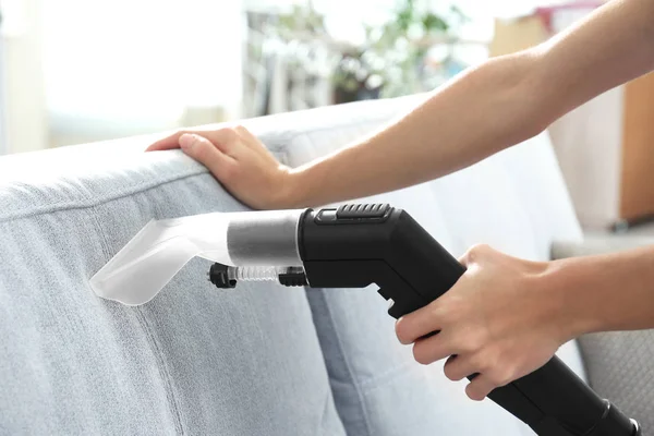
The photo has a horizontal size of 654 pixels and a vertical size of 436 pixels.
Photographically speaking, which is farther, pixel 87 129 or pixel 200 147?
pixel 87 129

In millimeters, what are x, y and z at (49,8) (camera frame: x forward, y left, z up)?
(5031, 1486, 1124)

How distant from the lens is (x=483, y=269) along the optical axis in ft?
2.55

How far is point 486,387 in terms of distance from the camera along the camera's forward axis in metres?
0.78

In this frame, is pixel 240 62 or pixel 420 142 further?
pixel 240 62

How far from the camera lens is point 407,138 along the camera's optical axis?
1.07m

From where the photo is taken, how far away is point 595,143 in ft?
14.1

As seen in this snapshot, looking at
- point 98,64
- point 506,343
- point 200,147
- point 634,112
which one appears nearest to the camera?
point 506,343

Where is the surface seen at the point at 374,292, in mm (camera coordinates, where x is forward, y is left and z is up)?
(1137, -57, -90)

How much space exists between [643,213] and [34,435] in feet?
13.9

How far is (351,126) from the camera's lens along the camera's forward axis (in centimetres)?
132

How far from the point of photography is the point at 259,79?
484cm

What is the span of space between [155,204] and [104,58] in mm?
4536

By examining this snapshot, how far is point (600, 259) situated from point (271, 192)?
36 centimetres

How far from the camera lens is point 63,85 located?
17.1ft

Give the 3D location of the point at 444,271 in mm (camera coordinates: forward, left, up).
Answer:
(739, -92, -42)

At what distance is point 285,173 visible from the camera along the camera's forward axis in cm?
103

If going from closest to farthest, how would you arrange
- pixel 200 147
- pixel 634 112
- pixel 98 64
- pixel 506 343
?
pixel 506 343 < pixel 200 147 < pixel 634 112 < pixel 98 64

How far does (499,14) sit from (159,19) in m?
1.85

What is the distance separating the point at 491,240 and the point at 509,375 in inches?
26.0

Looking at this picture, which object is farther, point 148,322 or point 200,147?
point 200,147

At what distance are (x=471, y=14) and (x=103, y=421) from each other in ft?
14.5

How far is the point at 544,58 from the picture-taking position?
3.49 ft
